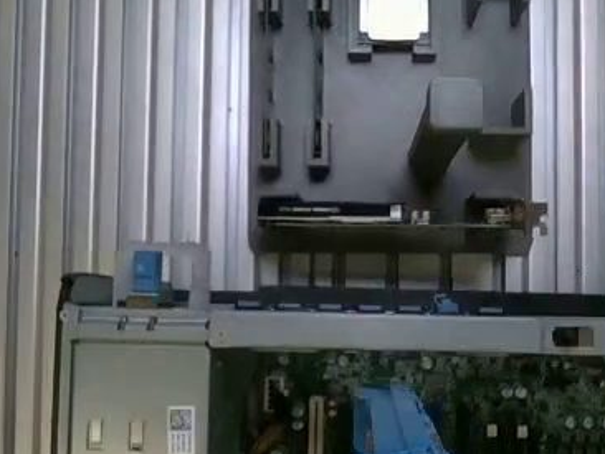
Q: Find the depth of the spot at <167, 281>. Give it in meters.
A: It's roughly 0.343 m from the lens.
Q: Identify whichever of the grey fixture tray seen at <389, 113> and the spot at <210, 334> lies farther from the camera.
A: That would be the grey fixture tray seen at <389, 113>.
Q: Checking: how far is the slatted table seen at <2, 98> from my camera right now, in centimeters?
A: It's roughly 51.2 cm from the lens.
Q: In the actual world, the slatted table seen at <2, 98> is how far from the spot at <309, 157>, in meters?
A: Around 0.237 m.
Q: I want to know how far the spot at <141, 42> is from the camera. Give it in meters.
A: I'd estimate 0.509 m.
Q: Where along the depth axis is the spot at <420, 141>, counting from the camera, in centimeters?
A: 38.9 cm.
